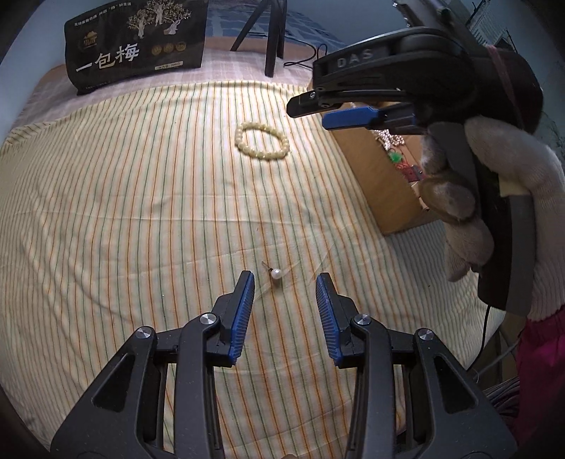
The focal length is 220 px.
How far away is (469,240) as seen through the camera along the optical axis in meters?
0.08

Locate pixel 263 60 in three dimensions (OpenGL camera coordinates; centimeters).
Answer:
(-3.9, 31.6, -33.7)

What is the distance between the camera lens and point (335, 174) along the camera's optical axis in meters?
0.23

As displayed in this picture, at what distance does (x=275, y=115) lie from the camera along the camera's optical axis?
0.25 m

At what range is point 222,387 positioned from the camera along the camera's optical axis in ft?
0.39

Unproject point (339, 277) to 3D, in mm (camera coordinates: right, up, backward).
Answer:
(49, -48, -181)

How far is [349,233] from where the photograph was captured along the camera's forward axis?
20.4cm

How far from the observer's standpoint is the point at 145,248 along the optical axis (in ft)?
0.47

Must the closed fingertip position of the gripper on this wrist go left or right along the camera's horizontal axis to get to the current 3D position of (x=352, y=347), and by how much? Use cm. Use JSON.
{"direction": "right", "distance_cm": 2.5}

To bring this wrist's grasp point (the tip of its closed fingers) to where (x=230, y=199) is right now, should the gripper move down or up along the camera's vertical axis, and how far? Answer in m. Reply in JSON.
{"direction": "up", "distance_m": 0.055}

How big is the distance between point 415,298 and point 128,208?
0.962 ft

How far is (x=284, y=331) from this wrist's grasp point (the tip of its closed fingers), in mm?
50

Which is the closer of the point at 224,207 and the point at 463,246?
the point at 463,246

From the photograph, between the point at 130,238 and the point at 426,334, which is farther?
the point at 130,238

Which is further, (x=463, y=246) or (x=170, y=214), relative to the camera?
(x=170, y=214)

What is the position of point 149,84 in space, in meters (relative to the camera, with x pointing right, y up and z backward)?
(-0.195, 0.201, -0.226)

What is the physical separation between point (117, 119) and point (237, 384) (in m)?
0.30

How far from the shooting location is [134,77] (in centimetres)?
22.6

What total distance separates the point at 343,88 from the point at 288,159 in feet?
0.40

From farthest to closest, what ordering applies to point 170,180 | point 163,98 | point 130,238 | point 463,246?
point 163,98, point 170,180, point 130,238, point 463,246

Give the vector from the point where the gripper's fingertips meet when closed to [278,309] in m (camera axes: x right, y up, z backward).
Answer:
(-0.003, -0.031, -0.025)

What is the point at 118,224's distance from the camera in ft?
0.47

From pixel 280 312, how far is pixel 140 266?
0.370 ft

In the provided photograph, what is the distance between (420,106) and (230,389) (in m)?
0.22

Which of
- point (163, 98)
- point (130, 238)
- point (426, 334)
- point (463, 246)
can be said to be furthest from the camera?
point (163, 98)

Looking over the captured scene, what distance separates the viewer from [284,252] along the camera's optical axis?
0.581 feet

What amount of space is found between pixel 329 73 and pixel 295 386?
0.672 ft
